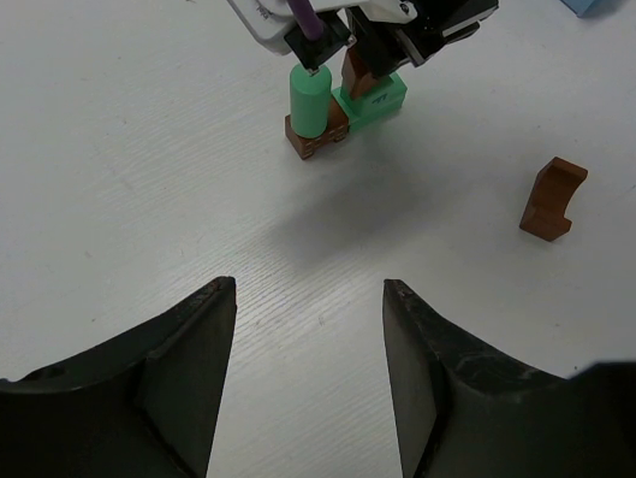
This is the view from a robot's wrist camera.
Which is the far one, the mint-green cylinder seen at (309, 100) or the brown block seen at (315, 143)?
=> brown block
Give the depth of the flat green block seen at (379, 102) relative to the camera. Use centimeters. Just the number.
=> 38.1
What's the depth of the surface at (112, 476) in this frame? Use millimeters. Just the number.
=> 69
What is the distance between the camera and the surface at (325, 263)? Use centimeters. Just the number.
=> 37.8
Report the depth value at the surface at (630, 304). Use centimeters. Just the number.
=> 37.9
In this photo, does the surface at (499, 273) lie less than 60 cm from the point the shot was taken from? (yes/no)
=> yes
